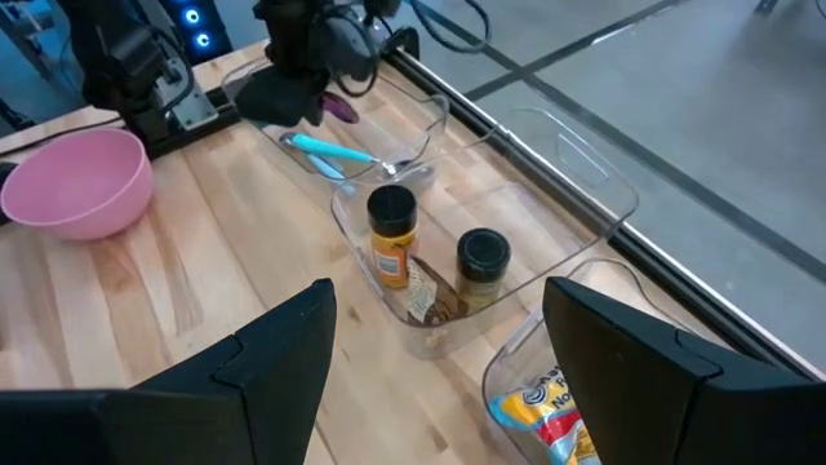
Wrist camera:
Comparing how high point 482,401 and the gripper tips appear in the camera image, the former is lower.
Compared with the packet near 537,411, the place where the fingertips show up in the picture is higher.
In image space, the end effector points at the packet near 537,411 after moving down.
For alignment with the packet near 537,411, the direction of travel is right.
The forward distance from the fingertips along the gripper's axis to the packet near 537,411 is 159mm.
